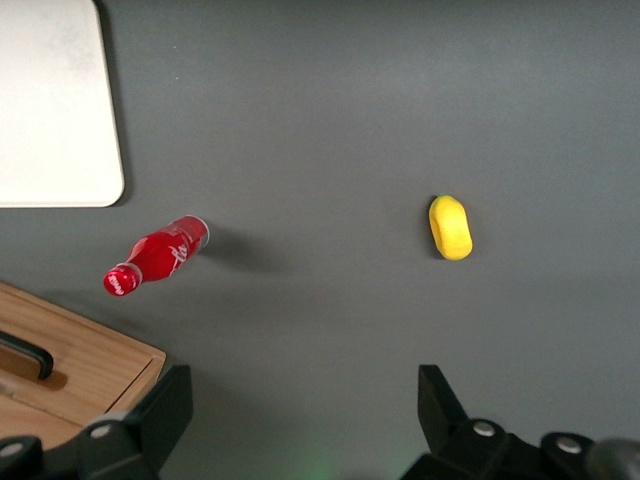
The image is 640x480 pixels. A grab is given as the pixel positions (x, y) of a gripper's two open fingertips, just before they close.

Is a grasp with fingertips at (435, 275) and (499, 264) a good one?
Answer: No

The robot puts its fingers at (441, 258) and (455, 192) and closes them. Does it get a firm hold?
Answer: Yes

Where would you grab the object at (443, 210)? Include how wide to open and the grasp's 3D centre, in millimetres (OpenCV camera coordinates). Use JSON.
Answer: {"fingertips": [[424, 233], [470, 220]], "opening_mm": 61, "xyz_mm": [158, -17, 495]}

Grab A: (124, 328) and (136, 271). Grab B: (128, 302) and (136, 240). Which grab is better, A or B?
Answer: B

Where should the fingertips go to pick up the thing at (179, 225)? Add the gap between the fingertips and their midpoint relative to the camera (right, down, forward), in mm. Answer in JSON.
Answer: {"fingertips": [[129, 247], [149, 292]], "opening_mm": 50, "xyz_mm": [-185, 30, 385]}

